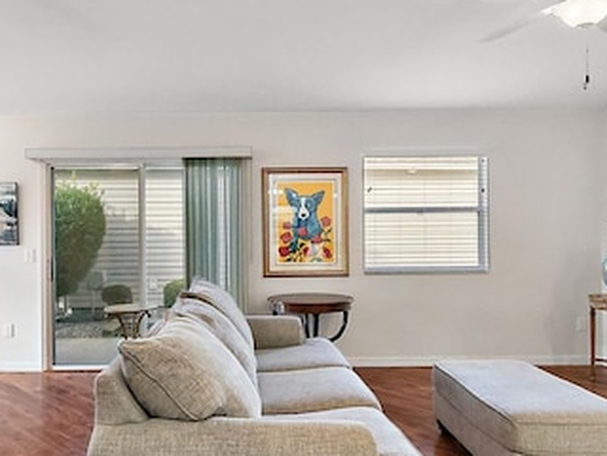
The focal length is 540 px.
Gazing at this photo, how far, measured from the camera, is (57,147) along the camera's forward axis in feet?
15.5

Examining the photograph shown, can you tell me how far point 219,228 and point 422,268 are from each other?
1.90 meters

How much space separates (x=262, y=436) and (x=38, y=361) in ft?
12.7

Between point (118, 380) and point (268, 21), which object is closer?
point (118, 380)

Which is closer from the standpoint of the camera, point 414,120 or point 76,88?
point 76,88

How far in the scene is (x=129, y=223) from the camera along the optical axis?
4831 mm

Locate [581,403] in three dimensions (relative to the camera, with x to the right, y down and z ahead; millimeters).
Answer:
(1239, 796, 2552)

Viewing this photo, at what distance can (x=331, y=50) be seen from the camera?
3.98m

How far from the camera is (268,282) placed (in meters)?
4.94

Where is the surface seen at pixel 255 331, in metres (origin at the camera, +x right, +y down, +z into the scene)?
(-0.35, 0.73, 3.74)

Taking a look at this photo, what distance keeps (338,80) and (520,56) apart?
1354 mm

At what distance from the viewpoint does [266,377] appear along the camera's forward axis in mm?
2965

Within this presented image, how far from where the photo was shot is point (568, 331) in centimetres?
517

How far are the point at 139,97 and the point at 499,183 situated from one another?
3.34 metres

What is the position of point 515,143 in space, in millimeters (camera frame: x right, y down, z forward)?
(1909, -769, 5186)

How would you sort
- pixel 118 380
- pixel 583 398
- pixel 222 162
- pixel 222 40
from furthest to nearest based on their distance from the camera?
pixel 222 162
pixel 222 40
pixel 583 398
pixel 118 380

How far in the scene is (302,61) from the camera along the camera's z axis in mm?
4117

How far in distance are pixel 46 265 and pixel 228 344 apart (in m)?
2.92

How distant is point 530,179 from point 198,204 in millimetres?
3050

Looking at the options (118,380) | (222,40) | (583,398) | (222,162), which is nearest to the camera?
(118,380)

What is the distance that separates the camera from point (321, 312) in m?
4.38

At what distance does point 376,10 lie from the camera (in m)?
3.52

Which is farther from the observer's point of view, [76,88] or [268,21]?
[76,88]
